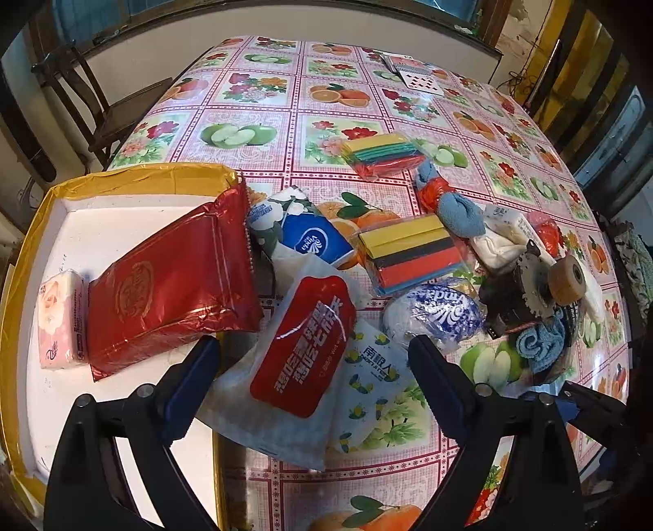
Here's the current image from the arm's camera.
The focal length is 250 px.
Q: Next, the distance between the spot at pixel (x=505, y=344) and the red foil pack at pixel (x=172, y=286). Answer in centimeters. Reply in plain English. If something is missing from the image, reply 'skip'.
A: Close to 25.4 cm.
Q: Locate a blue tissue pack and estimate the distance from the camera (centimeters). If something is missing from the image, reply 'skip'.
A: (x=302, y=233), 17.0 cm
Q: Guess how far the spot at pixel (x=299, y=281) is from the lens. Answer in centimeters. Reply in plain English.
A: I'd say 12.8 cm.
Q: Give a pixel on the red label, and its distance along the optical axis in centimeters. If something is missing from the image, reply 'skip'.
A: (x=302, y=347), 11.4 cm
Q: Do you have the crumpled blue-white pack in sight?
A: Yep.
